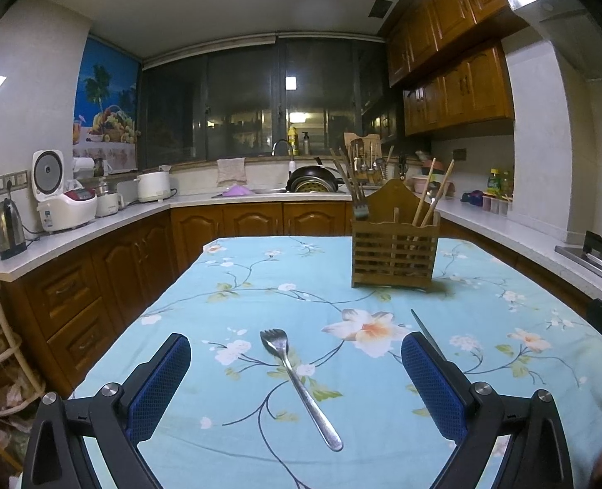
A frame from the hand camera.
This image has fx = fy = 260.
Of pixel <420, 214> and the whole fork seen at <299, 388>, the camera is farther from pixel <420, 214>.
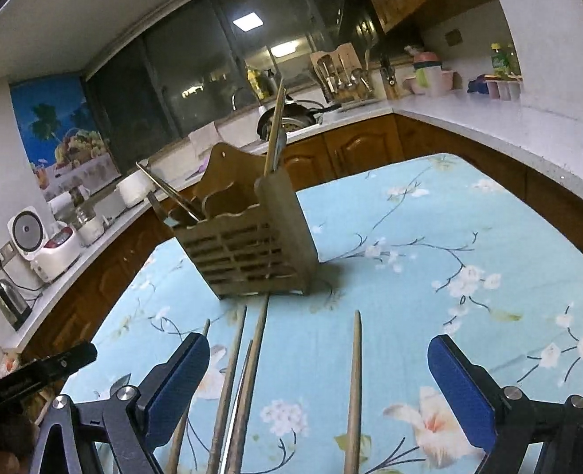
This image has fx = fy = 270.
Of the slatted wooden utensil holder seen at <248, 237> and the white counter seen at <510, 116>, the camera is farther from the white counter.
